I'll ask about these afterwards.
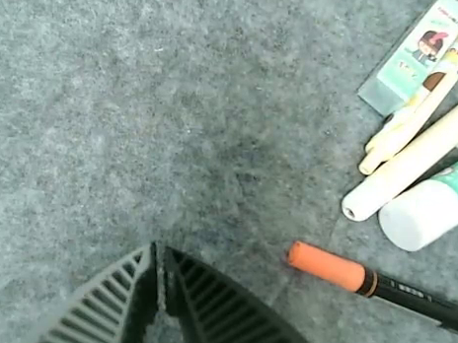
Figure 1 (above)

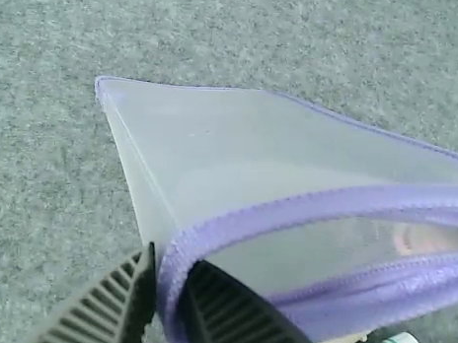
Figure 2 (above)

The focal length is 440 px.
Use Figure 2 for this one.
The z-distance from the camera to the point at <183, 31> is 318 mm.
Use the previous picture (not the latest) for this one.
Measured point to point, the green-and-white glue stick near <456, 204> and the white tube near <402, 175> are 21 mm apart.
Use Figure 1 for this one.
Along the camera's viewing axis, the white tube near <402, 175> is 173 mm out.
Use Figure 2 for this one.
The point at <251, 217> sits 112 mm from the camera.
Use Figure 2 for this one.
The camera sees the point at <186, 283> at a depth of 112 mm.
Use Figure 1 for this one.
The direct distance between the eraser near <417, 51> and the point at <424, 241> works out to 79 mm.
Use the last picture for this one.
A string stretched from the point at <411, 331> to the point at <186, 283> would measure 250 mm.
